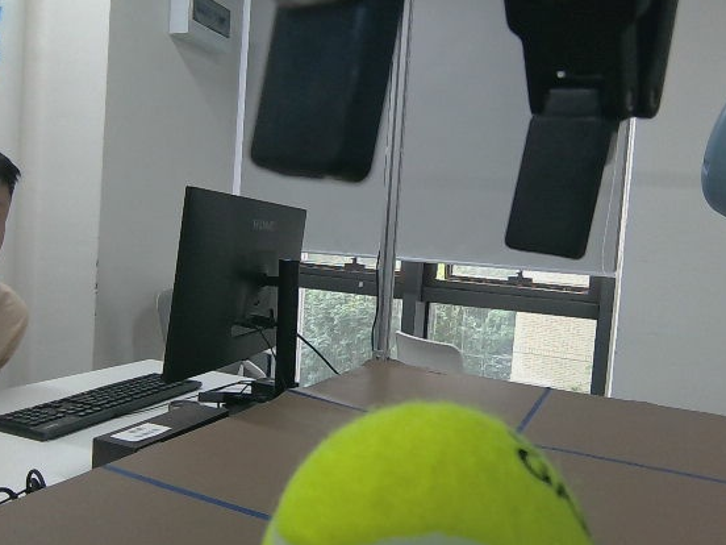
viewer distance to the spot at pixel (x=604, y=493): 73 cm
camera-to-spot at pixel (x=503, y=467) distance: 14 cm
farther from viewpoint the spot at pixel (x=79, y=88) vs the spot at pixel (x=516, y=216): the spot at pixel (x=79, y=88)
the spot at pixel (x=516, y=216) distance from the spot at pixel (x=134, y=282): 240 cm
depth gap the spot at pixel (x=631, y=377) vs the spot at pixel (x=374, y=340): 83 cm
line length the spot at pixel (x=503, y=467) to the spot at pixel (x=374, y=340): 129 cm
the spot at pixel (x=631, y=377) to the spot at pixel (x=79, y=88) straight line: 227 cm
